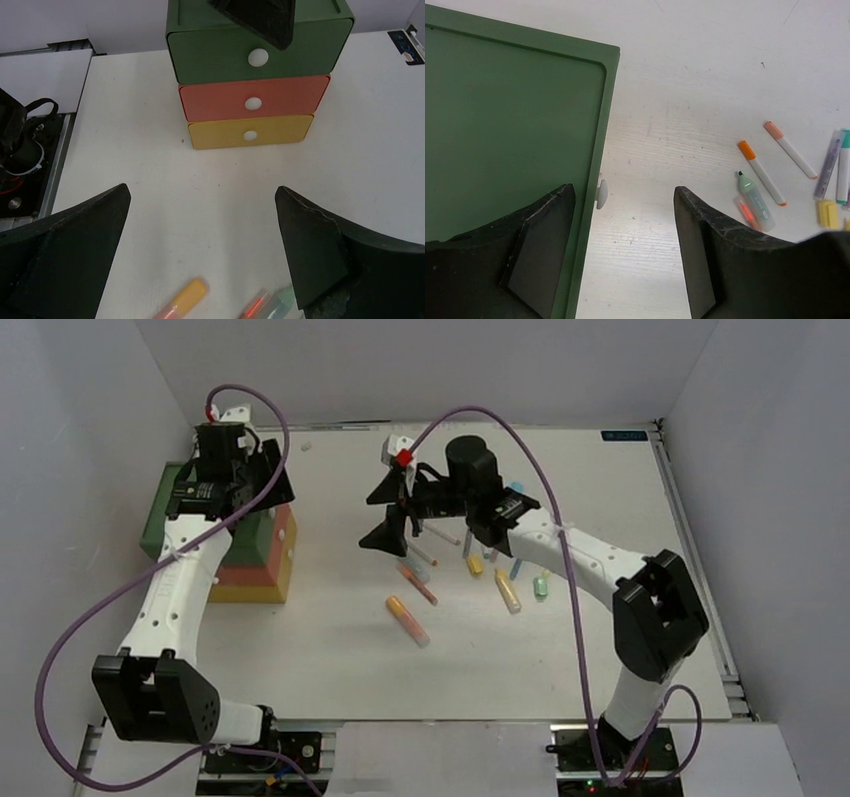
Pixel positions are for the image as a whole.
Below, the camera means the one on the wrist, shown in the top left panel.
- how far left-right is the yellow-orange highlighter at (182, 299) relative to the hand
(A) 31 mm to the right
(B) 31 mm to the left
- (B) 31 mm to the left
